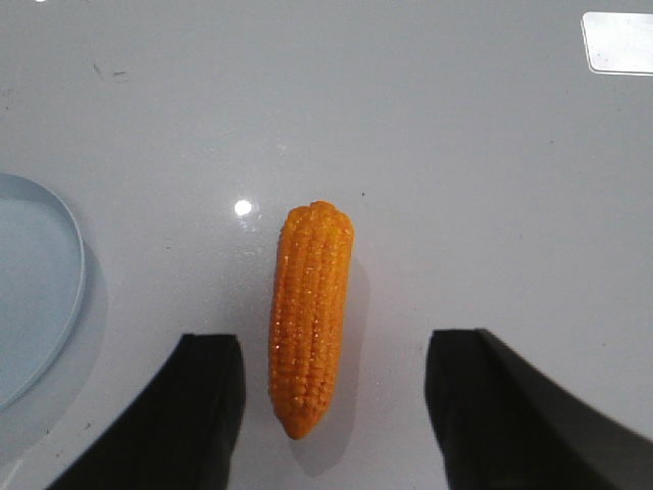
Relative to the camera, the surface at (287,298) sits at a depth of 28.2 cm.
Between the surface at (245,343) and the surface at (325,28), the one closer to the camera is the surface at (245,343).
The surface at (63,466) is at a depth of 28.5 cm.
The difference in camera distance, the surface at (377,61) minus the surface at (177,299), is 8.8 cm.
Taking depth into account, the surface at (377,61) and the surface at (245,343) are 25.2 cm apart.
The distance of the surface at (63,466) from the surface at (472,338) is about 27.4 cm.
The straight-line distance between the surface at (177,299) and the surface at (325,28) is 26.4 cm.
